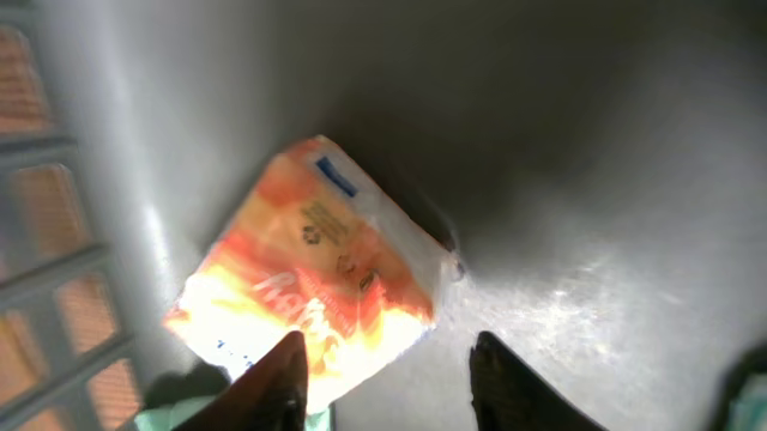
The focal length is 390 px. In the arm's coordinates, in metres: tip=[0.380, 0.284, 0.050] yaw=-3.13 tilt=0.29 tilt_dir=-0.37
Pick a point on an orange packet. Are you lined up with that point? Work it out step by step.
Orange packet: pixel (318, 269)
Where the gripper would land: (382, 353)
Gap right in the image: about -0.016 m
Gap up in the image: about 0.020 m
Image right, in the arm's axes = (cos(yaw), sin(yaw)) = (cos(-3.13), sin(-3.13)) = (-1.000, -0.012)
Image up, in the arm's axes = (-sin(yaw), cos(yaw)) = (0.012, -1.000)
Move = gap right * image right + gap up * image up = -0.016 * (-1.000, -0.012) + 0.020 * (0.012, -1.000) = (0.016, -0.020) m
Target = tip + move = (0.380, 0.284) + (0.016, -0.020) = (0.396, 0.264) m
Distance to move = sqrt(0.016^2 + (-0.020)^2) = 0.026 m
Lined up (within 0.02 m)? 0.026 >= 0.02, so no
